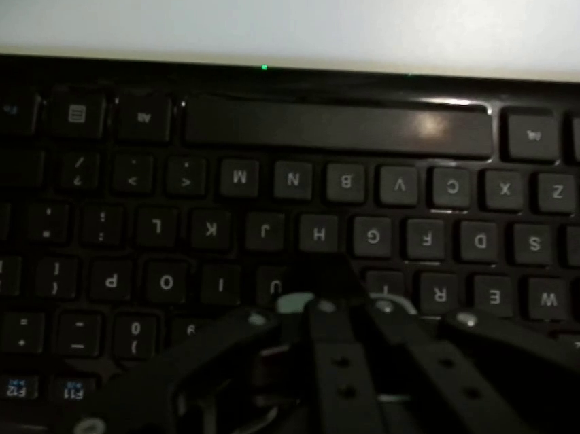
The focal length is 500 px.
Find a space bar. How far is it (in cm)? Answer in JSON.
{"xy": [230, 122], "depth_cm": 17.7}
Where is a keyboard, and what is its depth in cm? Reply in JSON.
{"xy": [54, 204], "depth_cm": 17.4}
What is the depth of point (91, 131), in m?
0.176
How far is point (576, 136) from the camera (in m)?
0.179
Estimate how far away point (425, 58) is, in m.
0.199
